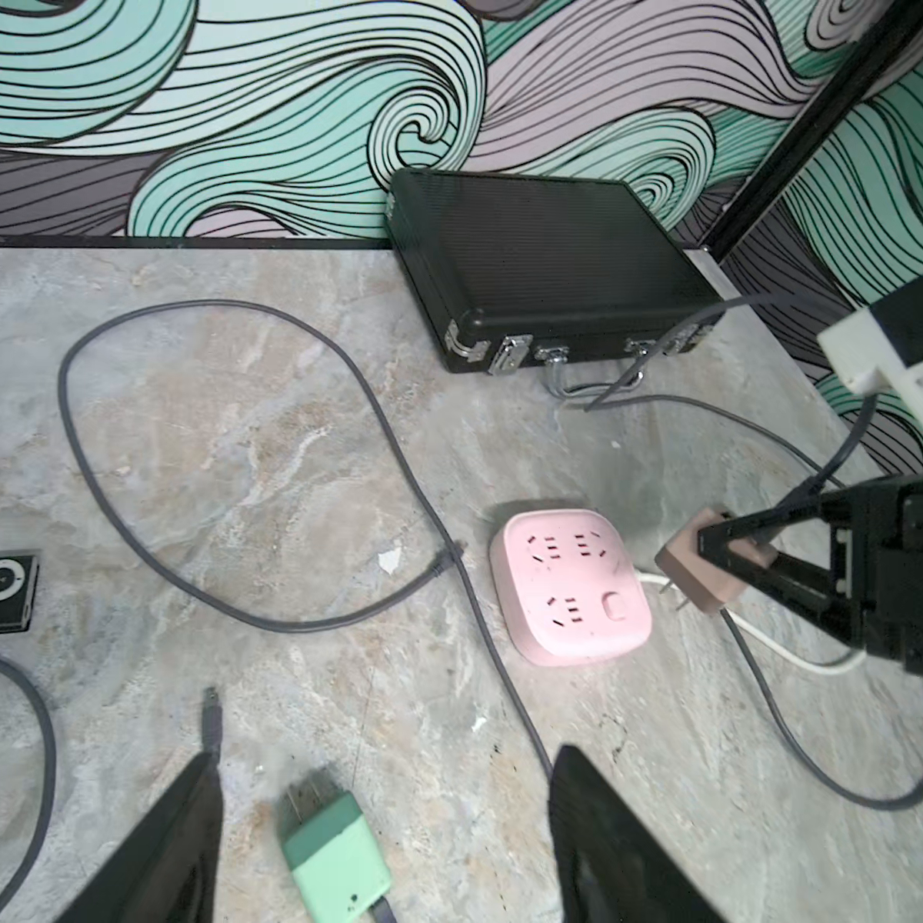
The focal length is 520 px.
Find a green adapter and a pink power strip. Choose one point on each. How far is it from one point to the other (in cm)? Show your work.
Green adapter: at (342, 876), depth: about 24.7 cm
Pink power strip: at (578, 617), depth: about 33.8 cm
Offset across the image: about 17.2 cm
Depth offset = 33.8 - 24.7 = 9.1 cm
Total distance = sqrt(offset across the image^2 + depth offset^2) = sqrt(17.2^2 + 9.1^2) = 19.5 cm
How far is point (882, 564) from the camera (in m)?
0.200
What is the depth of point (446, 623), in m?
0.350
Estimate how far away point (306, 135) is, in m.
0.472
